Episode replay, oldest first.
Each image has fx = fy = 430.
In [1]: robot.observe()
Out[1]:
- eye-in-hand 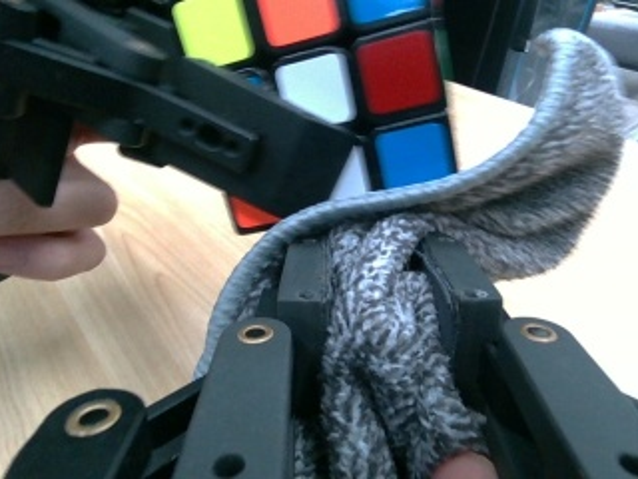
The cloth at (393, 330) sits 2.8 inches from the camera.
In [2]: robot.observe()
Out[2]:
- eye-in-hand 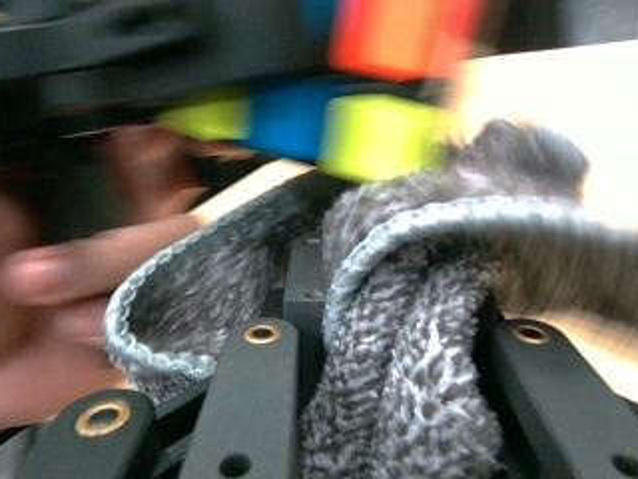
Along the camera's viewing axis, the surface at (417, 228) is 2.8 inches out.
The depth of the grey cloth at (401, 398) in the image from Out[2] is 2.7 inches.
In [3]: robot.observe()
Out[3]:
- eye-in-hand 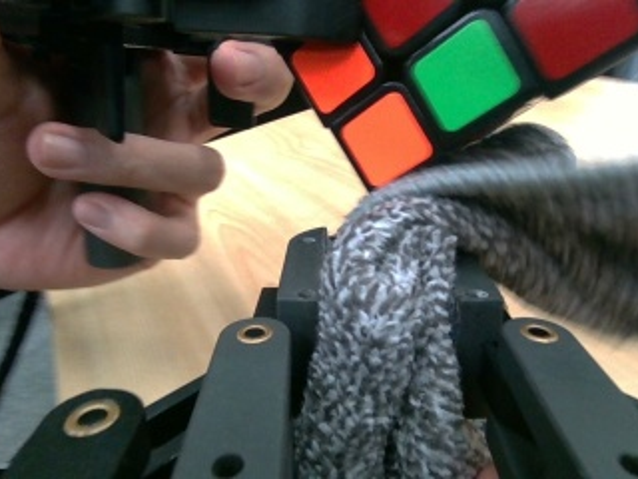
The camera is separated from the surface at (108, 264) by 6.4 inches.
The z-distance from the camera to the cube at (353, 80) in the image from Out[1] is 3.6 inches.
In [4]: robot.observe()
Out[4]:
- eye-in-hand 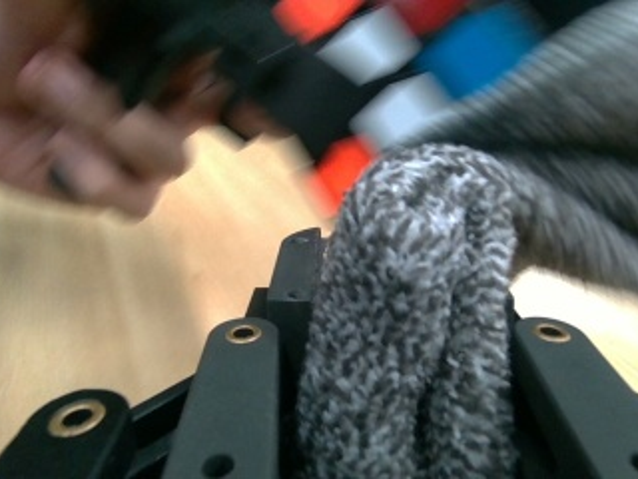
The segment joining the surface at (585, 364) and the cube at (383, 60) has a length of 2.7 inches.
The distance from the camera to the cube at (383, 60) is 3.6 inches.
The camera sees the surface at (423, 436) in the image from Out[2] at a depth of 2.5 inches.
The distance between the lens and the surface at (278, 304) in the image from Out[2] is 3.5 inches.
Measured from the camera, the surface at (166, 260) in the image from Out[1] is 10.3 inches away.
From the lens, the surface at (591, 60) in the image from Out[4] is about 3.3 inches away.
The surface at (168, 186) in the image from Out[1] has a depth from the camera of 13.0 inches.
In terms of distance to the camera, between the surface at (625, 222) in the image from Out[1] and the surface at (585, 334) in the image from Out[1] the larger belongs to the surface at (625, 222) in the image from Out[1].
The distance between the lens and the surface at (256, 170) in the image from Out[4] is 16.9 inches.
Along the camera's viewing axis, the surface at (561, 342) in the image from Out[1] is 2.6 inches out.
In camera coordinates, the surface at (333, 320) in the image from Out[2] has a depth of 3.1 inches.
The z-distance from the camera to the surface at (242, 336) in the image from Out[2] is 2.9 inches.
